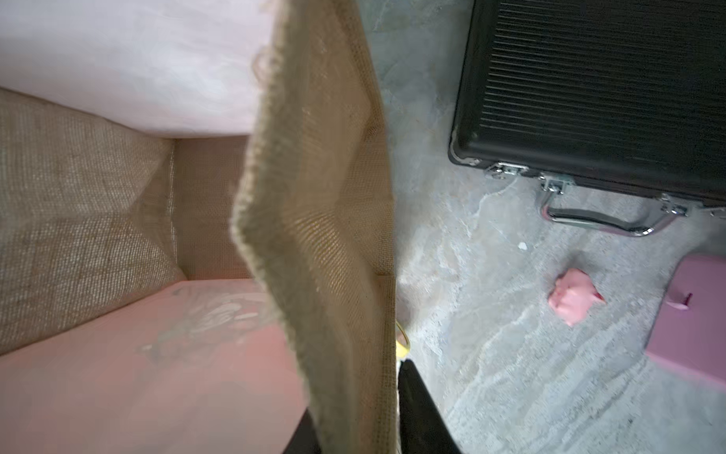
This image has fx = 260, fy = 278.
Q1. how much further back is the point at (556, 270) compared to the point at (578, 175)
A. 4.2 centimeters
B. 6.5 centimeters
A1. A. 4.2 centimeters

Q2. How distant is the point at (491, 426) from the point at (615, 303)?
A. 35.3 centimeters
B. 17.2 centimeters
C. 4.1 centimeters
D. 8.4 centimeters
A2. B. 17.2 centimeters

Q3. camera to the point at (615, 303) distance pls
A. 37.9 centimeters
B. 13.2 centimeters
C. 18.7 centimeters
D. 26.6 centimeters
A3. D. 26.6 centimeters

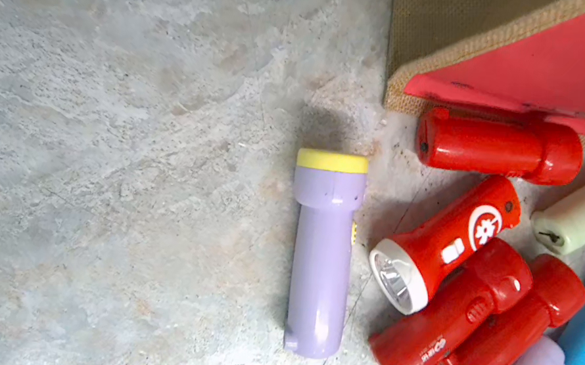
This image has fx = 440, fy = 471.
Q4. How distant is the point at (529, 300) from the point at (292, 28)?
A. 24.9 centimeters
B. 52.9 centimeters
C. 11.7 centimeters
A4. A. 24.9 centimeters

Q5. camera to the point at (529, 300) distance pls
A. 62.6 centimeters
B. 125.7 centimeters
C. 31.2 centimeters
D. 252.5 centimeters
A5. C. 31.2 centimeters

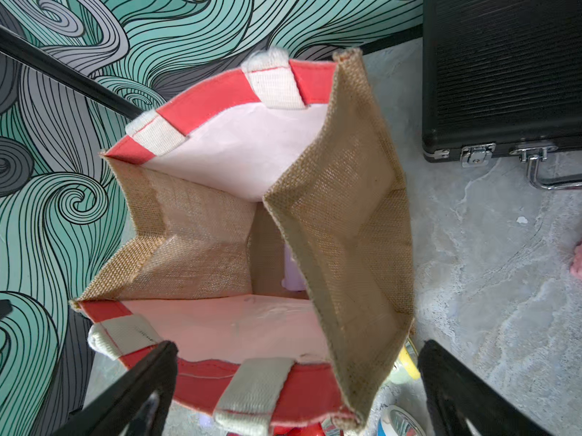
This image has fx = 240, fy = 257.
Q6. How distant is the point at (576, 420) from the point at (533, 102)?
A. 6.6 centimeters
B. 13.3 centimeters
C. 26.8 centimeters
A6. C. 26.8 centimeters

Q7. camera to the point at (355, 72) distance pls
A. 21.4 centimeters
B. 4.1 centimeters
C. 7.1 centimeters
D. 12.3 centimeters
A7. D. 12.3 centimeters

